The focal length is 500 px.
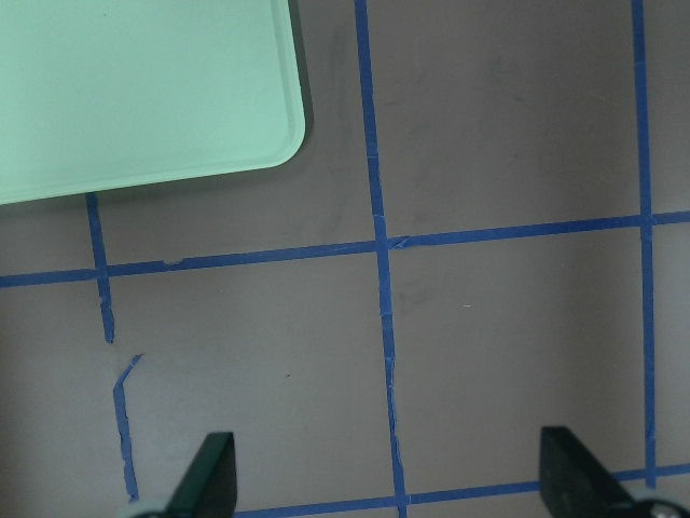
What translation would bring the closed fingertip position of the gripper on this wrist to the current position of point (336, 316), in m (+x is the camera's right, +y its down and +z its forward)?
(-0.021, -0.008, 0.285)

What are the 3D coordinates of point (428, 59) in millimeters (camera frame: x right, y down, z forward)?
(69, -169, 420)

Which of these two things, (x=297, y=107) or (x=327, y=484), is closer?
(x=297, y=107)

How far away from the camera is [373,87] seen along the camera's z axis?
42.1 centimetres

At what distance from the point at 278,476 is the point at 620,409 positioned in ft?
1.063

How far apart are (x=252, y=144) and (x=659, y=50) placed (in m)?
0.356

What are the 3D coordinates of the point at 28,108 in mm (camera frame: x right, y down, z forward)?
(-262, -125, 410)

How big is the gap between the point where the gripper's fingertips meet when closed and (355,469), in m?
0.333

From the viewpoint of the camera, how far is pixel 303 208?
432 mm

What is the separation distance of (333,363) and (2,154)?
330 mm

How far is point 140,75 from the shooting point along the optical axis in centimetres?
41.1

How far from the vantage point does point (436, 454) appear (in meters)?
0.465

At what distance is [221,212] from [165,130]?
0.081 metres

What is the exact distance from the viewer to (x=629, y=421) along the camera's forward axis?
0.468m

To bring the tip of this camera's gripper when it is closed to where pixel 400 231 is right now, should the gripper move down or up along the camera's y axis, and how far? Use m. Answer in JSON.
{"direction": "up", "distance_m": 0.083}

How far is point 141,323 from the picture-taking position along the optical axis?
1.442 ft

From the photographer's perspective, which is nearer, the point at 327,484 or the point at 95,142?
the point at 95,142

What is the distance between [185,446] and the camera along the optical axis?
1.494 ft

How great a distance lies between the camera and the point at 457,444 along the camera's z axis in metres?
0.464

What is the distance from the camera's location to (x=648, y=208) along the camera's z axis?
0.443 meters

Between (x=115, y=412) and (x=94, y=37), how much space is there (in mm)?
321

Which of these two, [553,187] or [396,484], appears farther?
[396,484]

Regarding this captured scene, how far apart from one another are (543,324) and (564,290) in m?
0.035

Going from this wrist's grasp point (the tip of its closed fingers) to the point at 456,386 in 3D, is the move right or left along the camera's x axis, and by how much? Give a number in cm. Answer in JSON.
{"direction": "right", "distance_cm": 8.8}

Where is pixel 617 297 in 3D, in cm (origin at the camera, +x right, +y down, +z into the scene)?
(24.5, 3.3, 45.2)
